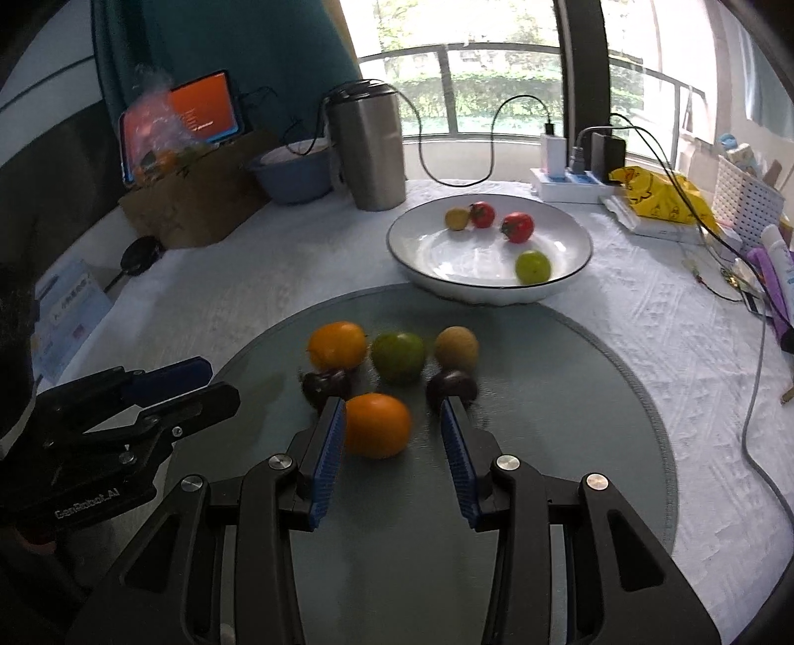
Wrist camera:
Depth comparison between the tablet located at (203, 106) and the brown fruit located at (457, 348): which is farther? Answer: tablet
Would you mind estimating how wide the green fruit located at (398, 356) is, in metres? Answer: 0.031
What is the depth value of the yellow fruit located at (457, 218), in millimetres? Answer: 285
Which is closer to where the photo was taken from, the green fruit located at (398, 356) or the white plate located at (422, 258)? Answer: green fruit
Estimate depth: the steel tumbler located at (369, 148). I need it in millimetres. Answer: 316
